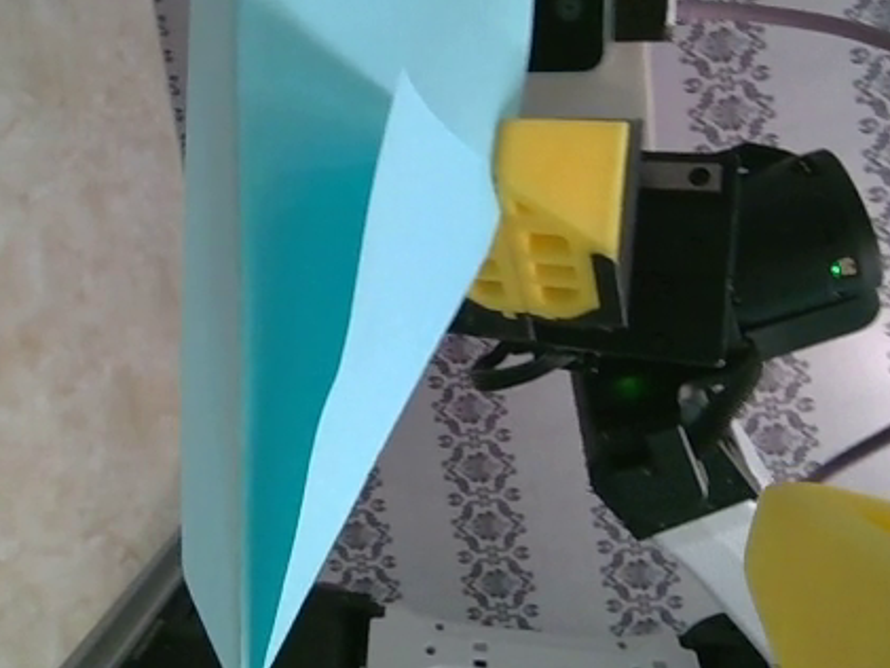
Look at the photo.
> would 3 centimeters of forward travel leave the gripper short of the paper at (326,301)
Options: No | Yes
No
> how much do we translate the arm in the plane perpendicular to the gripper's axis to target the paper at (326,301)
Left: 0.1 centimeters, up: 1.9 centimeters
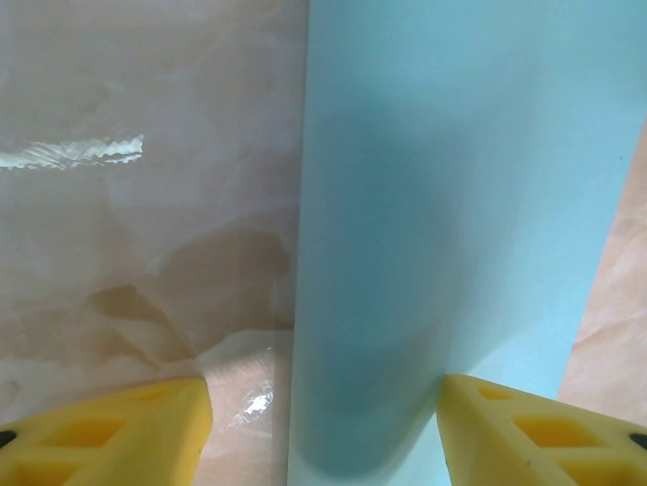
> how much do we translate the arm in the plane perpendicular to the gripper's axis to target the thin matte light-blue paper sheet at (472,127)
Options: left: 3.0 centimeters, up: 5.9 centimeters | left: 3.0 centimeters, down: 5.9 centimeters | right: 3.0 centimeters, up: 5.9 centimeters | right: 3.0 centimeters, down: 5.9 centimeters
right: 3.0 centimeters, up: 5.9 centimeters
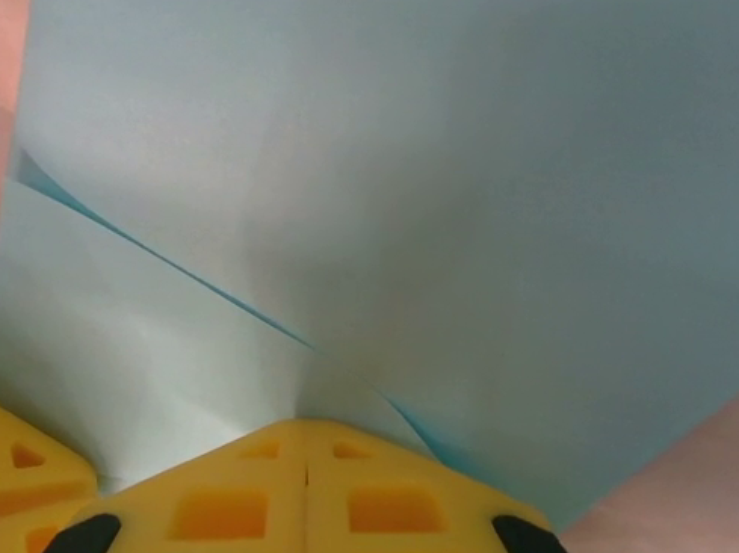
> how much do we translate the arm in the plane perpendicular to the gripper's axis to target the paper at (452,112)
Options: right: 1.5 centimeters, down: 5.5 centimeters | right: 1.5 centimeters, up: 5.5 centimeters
right: 1.5 centimeters, up: 5.5 centimeters
